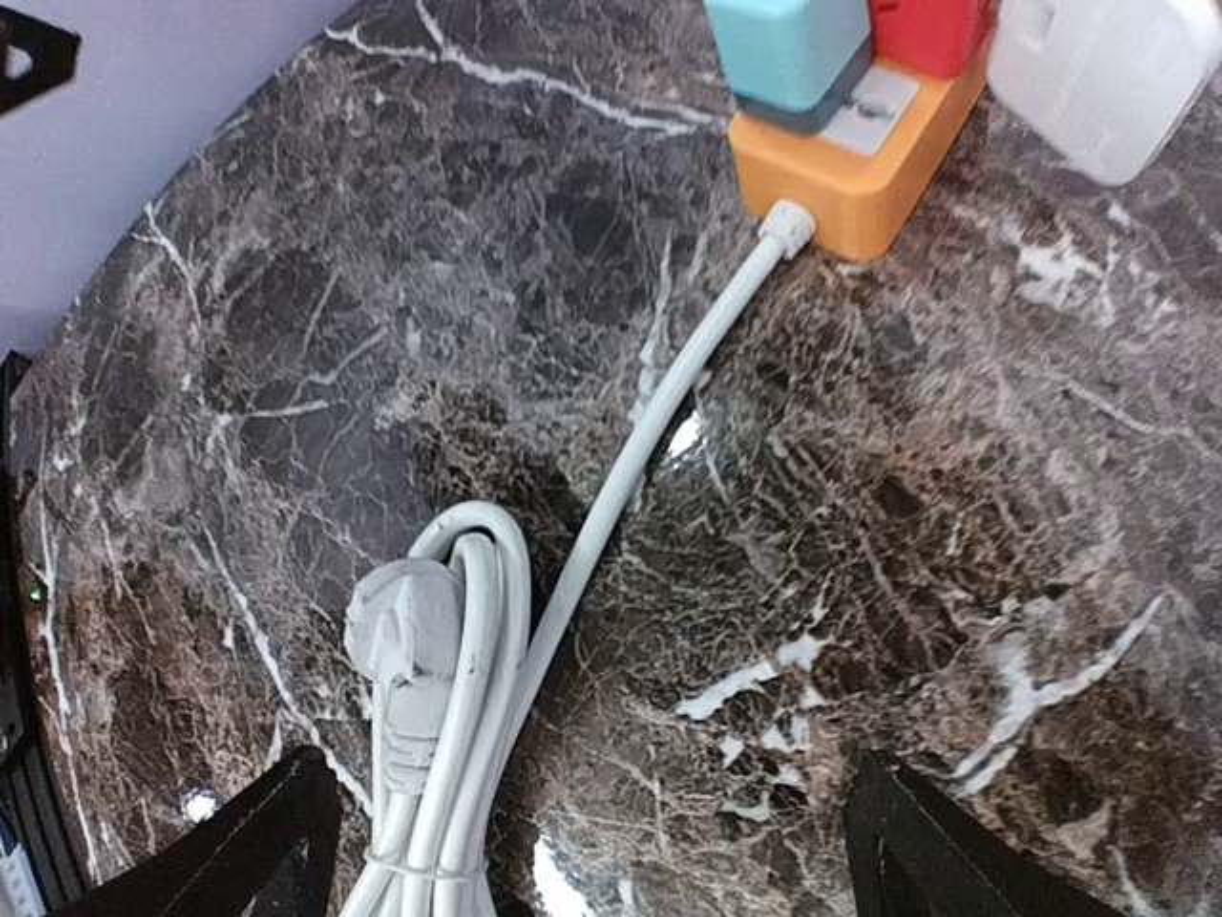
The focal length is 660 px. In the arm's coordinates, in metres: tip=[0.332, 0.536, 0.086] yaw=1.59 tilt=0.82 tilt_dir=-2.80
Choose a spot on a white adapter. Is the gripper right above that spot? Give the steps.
White adapter: pixel (1104, 75)
Spot straight below the gripper: (679, 747)
Gap right in the picture ≈ 0.130 m
Gap up in the picture ≈ 0.143 m
Picture right, in the arm's axes = (cos(yaw), sin(yaw)) = (cos(1.59), sin(1.59)) = (-0.019, 1.000)
Picture up, in the arm's axes = (-sin(yaw), cos(yaw)) = (-1.000, -0.019)
Move = gap right × picture right + gap up × picture up = 0.130 × (-0.019, 1.000) + 0.143 × (-1.000, -0.019) = (-0.145, 0.127) m
Goal = tip + move = (0.332, 0.536) + (-0.145, 0.127) = (0.187, 0.663) m
Distance to move = √((-0.145)² + 0.127²) = 0.193 m
Lined up (within 0.02 m)? 0.193 ≥ 0.02, so no
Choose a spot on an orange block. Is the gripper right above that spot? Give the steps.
Orange block: pixel (863, 199)
Spot straight below the gripper: (679, 747)
Gap right in the picture ≈ 0.060 m
Gap up in the picture ≈ 0.128 m
Picture right, in the arm's axes = (cos(yaw), sin(yaw)) = (cos(1.59), sin(1.59)) = (-0.019, 1.000)
Picture up, in the arm's axes = (-sin(yaw), cos(yaw)) = (-1.000, -0.019)
Move = gap right × picture right + gap up × picture up = 0.060 × (-0.019, 1.000) + 0.128 × (-1.000, -0.019) = (-0.129, 0.058) m
Goal = tip + move = (0.332, 0.536) + (-0.129, 0.058) = (0.203, 0.594) m
Distance to move = √((-0.129)² + 0.058²) = 0.141 m
Lined up (within 0.02 m)? 0.141 ≥ 0.02, so no
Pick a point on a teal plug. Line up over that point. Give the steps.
Teal plug: pixel (795, 56)
Spot straight below the gripper: (679, 747)
Gap right in the picture ≈ 0.049 m
Gap up in the picture ≈ 0.147 m
Picture right, in the arm's axes = (cos(yaw), sin(yaw)) = (cos(1.59), sin(1.59)) = (-0.019, 1.000)
Picture up, in the arm's axes = (-sin(yaw), cos(yaw)) = (-1.000, -0.019)
Move = gap right × picture right + gap up × picture up = 0.049 × (-0.019, 1.000) + 0.147 × (-1.000, -0.019) = (-0.148, 0.046) m
Goal = tip + move = (0.332, 0.536) + (-0.148, 0.046) = (0.184, 0.582) m
Distance to move = √((-0.148)² + 0.046²) = 0.155 m
Lined up already (within 0.02 m)? 0.155 ≥ 0.02, so no
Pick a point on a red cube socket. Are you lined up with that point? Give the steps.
Red cube socket: pixel (930, 37)
Spot straight below the gripper: (679, 747)
Gap right in the picture ≈ 0.089 m
Gap up in the picture ≈ 0.167 m
Picture right, in the arm's axes = (cos(yaw), sin(yaw)) = (cos(1.59), sin(1.59)) = (-0.019, 1.000)
Picture up, in the arm's axes = (-sin(yaw), cos(yaw)) = (-1.000, -0.019)
Move = gap right × picture right + gap up × picture up = 0.089 × (-0.019, 1.000) + 0.167 × (-1.000, -0.019) = (-0.169, 0.086) m
Goal = tip + move = (0.332, 0.536) + (-0.169, 0.086) = (0.163, 0.622) m
Distance to move = √((-0.169)² + 0.086²) = 0.190 m
Lined up (within 0.02 m)? 0.190 ≥ 0.02, so no
